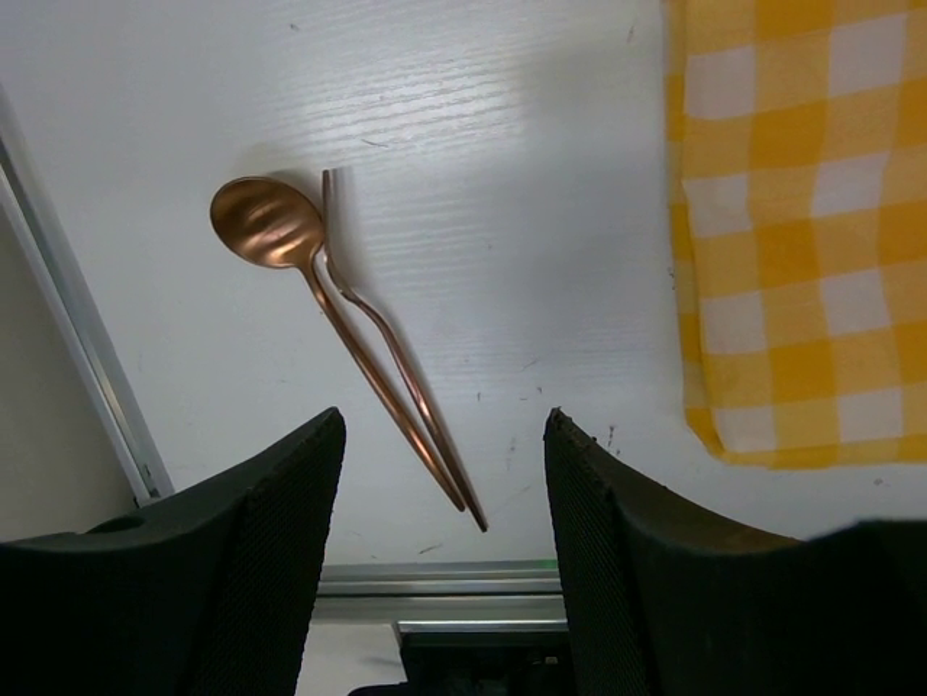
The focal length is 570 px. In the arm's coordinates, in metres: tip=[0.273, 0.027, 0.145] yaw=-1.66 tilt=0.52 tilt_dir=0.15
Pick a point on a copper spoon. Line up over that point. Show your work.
Copper spoon: pixel (265, 221)
Where the gripper would land: (490, 286)
Offset right in the picture ≈ -0.100 m
Offset up in the picture ≈ 0.031 m
Picture right, in the arm's axes = (cos(yaw), sin(yaw)) = (cos(-1.66), sin(-1.66)) = (-0.089, -0.996)
Picture up, in the arm's axes = (-sin(yaw), cos(yaw)) = (0.996, -0.089)
Move = offset right × picture right + offset up × picture up = -0.100 × (-0.089, -0.996) + 0.031 × (0.996, -0.089) = (0.040, 0.097) m
New position = tip + move = (0.273, 0.027) + (0.040, 0.097) = (0.313, 0.124) m
Distance to move = √(0.040² + 0.097²) = 0.105 m
Lined up before moving (within 0.02 m)? 0.105 ≥ 0.02, so no
